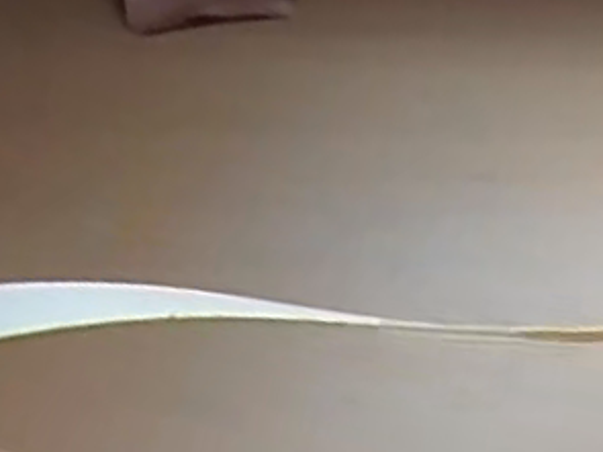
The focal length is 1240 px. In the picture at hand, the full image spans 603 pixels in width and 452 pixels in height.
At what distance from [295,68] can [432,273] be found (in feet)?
0.552

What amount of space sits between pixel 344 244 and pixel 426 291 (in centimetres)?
6.3

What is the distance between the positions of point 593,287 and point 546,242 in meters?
0.042

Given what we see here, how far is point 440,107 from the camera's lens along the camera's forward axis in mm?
850

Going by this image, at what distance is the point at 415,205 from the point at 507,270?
0.249 ft

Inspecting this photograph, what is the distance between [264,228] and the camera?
847 millimetres

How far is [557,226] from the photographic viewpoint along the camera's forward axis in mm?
815

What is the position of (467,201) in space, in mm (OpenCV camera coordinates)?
(109, -16, 833)

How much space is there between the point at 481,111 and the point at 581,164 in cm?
7.5

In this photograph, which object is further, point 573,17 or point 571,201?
point 573,17

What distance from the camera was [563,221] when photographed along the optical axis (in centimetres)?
81.5

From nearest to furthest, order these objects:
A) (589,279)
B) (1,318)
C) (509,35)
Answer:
(1,318), (589,279), (509,35)

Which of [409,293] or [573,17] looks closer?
[409,293]

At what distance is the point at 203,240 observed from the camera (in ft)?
2.781

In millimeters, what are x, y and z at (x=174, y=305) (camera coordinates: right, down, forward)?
(-36, 23, 354)

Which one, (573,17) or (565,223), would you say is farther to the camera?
(573,17)

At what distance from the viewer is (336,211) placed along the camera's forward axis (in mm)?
845

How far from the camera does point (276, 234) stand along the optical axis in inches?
33.32

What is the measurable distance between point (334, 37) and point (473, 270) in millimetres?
185

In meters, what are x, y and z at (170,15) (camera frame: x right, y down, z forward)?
(-0.088, -0.141, 0.836)

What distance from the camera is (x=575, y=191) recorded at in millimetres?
824

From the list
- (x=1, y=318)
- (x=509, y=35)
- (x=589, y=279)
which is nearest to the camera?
(x=1, y=318)

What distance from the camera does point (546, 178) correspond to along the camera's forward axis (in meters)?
0.830
